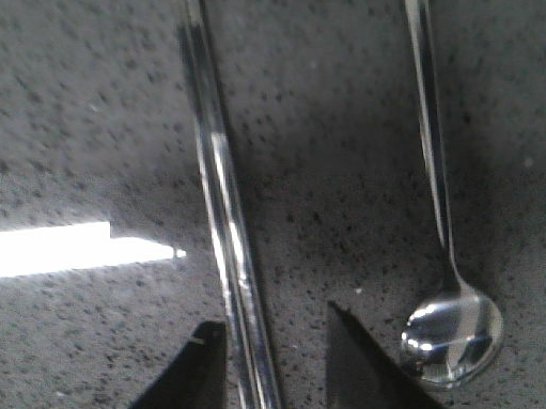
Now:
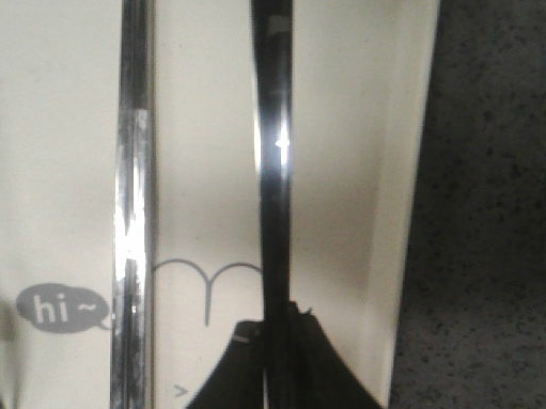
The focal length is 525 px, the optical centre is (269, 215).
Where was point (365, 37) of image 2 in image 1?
out of view
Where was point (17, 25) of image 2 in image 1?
out of view
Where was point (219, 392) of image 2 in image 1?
on the gripper
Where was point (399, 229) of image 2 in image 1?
out of view
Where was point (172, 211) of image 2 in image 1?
out of view
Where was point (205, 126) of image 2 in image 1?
out of view
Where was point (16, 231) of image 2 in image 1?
out of view
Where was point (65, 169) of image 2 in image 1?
out of view
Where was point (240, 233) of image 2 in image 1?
out of view
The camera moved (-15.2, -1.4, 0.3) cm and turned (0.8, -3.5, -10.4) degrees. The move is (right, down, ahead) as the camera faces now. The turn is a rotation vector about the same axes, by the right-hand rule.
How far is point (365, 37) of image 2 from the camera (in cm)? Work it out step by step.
In image 1: out of view, so can't triangulate
Depth by eye ≈ 16.3 cm
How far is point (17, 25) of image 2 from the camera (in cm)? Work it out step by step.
In image 1: out of view, so can't triangulate
Depth by eye ≈ 16.6 cm
